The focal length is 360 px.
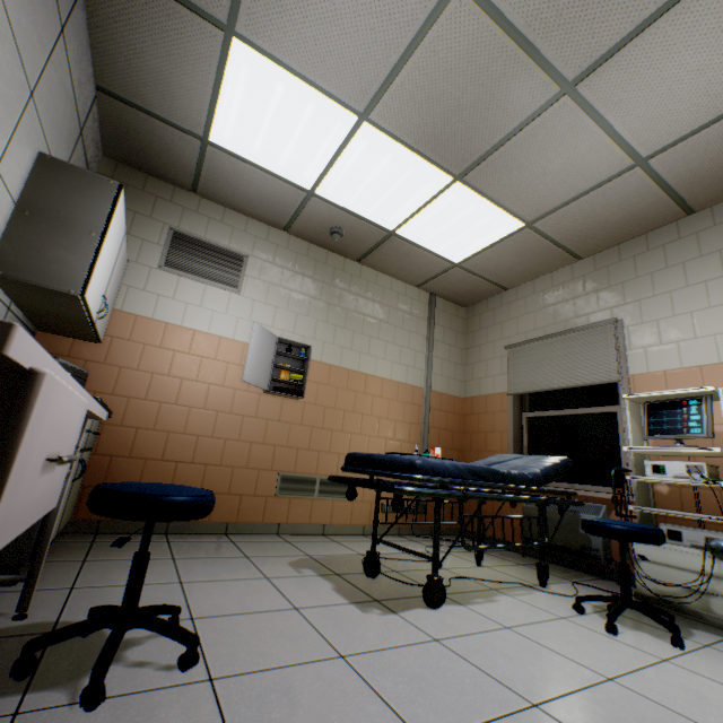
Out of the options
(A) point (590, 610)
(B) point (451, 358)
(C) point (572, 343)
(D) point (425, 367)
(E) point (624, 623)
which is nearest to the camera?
(E) point (624, 623)

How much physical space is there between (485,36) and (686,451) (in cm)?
297

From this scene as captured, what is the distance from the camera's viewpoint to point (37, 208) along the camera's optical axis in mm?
2070

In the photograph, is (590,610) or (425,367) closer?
(590,610)

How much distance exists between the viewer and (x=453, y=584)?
258 cm

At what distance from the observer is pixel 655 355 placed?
3354 mm

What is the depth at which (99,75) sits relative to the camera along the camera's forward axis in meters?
2.67

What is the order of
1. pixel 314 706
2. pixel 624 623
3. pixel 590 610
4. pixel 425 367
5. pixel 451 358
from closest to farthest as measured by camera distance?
pixel 314 706 → pixel 624 623 → pixel 590 610 → pixel 425 367 → pixel 451 358

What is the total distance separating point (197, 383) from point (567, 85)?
3.76 metres

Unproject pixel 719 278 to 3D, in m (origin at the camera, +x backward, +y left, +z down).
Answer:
(-3.09, -3.06, -0.71)

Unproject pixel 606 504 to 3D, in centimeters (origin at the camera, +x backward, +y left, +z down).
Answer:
(-342, -231, 135)

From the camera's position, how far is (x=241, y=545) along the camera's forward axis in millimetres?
3027

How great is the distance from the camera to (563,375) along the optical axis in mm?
3992

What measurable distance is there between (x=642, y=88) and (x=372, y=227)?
241cm

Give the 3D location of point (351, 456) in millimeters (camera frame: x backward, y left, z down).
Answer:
(-2566, 68, 678)

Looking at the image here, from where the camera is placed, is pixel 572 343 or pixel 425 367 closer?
pixel 572 343

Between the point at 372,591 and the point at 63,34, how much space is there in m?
3.76

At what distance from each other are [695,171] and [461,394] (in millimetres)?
3360

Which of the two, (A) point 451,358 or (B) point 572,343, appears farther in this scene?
(A) point 451,358

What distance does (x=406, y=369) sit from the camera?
15.9 ft

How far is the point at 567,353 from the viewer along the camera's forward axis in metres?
4.01

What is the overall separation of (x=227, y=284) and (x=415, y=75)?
2503mm

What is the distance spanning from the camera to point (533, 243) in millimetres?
3996
